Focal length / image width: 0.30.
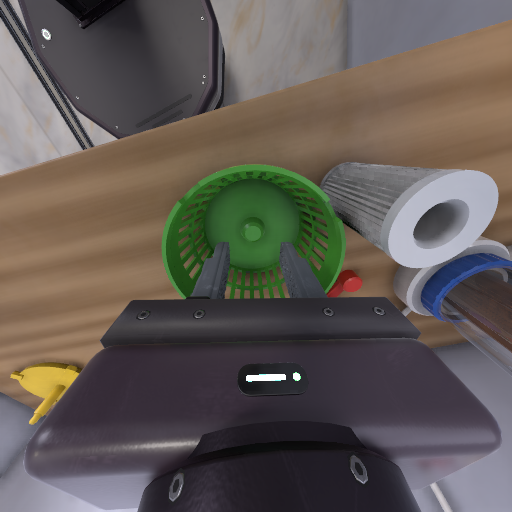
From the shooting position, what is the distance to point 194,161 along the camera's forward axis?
0.180 meters

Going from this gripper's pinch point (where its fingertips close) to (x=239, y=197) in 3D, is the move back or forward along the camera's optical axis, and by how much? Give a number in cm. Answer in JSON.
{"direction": "forward", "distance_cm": 3.3}

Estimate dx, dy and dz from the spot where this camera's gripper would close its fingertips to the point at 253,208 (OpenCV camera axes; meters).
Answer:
(-0.002, -0.049, 0.039)

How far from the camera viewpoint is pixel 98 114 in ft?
1.893

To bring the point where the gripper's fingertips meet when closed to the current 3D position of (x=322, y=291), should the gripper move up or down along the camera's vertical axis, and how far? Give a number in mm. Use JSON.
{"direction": "down", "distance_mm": 24}

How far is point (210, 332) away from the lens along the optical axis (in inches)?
2.44

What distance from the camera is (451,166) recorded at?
0.634 ft

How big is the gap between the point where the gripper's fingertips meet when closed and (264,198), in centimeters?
6.9

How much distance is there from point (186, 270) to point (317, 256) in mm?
129

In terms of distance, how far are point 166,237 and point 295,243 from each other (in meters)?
0.148

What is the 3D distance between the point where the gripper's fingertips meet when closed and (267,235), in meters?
0.062

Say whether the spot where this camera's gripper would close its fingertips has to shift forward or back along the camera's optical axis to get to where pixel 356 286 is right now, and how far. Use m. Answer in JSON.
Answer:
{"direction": "forward", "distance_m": 0.080}

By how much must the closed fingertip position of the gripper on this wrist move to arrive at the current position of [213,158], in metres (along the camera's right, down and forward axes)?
(-0.041, -0.093, 0.016)

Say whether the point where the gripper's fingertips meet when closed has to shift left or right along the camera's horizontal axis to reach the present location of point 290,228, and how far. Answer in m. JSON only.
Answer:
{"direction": "right", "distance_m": 0.043}

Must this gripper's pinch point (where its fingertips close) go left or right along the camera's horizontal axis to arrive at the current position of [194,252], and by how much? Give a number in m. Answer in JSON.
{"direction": "left", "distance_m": 0.063}

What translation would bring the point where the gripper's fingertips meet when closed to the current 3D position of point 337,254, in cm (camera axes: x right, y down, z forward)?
(6.9, 0.3, -1.3)

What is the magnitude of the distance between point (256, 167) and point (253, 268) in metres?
0.150

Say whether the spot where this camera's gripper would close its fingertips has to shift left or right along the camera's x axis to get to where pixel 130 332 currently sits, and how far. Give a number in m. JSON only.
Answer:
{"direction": "left", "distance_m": 0.042}

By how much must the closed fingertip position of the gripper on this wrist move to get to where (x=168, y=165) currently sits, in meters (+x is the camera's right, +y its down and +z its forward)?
(-0.087, -0.087, 0.017)

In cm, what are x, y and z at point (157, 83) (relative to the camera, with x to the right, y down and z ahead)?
(-29.9, -52.4, 54.7)
